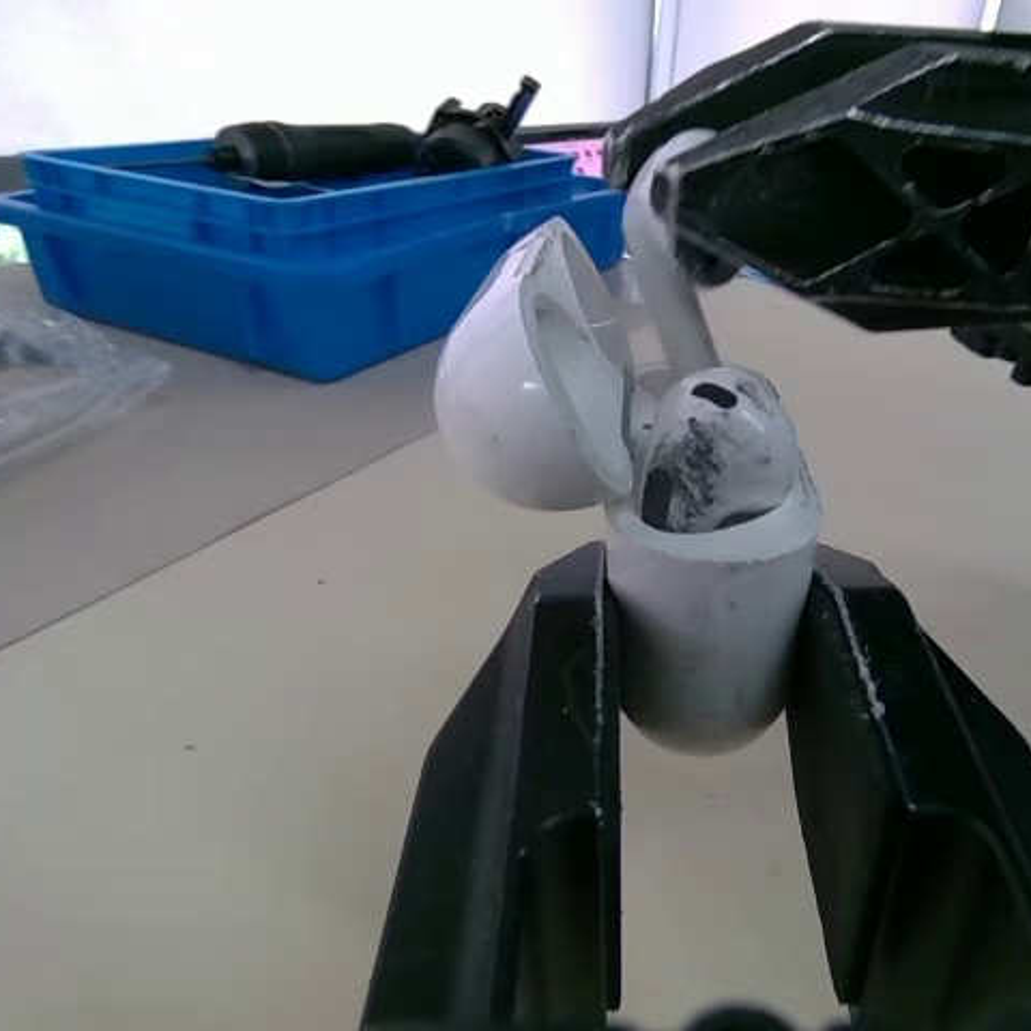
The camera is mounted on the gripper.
Before the grasp: does the earbud @ x=720, y=467 fit within a 1.3 inches grip aperture?
yes
